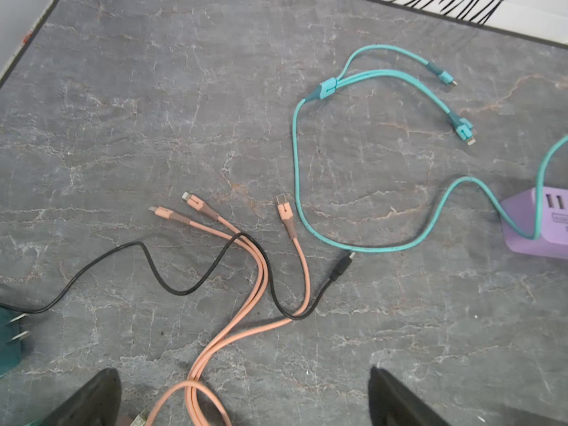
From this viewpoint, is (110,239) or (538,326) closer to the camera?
(110,239)

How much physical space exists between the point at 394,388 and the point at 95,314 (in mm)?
214

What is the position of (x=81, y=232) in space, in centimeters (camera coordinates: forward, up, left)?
(20.9, -1.6, 17.7)

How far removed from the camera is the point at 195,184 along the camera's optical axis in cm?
24.5

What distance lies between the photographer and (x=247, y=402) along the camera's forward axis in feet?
0.635

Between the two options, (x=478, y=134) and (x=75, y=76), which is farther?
(x=478, y=134)

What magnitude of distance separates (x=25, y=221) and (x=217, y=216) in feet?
0.553

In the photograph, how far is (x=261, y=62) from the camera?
0.311m

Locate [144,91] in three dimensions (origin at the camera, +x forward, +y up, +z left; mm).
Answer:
(270, 120, 149)

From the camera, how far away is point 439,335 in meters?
0.241

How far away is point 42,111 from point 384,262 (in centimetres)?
35.9

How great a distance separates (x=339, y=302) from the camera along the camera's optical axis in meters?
0.234

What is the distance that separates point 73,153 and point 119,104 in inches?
2.62

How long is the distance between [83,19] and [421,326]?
46.0cm

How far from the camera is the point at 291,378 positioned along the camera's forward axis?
20.6 cm

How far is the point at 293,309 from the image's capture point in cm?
22.4

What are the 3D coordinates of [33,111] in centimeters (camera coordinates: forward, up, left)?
(23.9, 9.7, 25.3)

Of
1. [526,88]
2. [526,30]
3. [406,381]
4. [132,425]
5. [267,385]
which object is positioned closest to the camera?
[132,425]

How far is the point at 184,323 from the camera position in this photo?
20.3 centimetres

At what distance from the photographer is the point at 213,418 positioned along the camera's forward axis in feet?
0.608

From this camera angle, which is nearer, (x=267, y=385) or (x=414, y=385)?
(x=267, y=385)

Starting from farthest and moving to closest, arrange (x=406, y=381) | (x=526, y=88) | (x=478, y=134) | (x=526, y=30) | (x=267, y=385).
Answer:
(x=526, y=30), (x=526, y=88), (x=478, y=134), (x=406, y=381), (x=267, y=385)

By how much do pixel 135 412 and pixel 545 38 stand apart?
25.10 inches
